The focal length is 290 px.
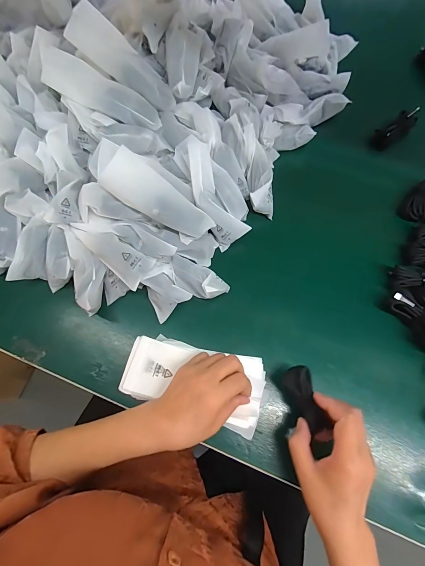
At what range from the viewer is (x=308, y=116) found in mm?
484

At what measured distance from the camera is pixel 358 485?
277 millimetres

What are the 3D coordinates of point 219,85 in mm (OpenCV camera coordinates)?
(10, -304, 450)

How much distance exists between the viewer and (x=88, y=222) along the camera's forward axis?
0.413 m

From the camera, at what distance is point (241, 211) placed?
43.9 cm

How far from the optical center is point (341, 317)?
1.409 ft

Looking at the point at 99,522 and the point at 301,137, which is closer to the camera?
the point at 99,522

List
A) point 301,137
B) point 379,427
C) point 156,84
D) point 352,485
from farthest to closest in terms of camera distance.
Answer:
point 301,137 → point 156,84 → point 379,427 → point 352,485

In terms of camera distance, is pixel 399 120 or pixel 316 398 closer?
pixel 316 398

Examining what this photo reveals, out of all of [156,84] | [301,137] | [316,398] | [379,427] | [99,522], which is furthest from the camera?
[301,137]

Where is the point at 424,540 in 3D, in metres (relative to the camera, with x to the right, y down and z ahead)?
(0.240, 0.292, 0.329)

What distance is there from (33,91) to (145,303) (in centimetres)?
33.7

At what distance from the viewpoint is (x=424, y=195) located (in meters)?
0.450

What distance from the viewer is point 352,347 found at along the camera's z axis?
0.412m

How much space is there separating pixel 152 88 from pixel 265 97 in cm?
17.9

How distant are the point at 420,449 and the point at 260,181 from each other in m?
0.415

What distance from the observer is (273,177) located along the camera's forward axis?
46.1 cm

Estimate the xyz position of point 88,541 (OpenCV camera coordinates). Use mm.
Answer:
(-92, 192, 215)

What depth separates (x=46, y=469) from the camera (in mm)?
303

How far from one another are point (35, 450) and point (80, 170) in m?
0.358

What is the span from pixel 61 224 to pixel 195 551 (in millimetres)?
402

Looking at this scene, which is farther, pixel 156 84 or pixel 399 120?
pixel 399 120

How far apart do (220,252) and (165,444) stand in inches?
10.62
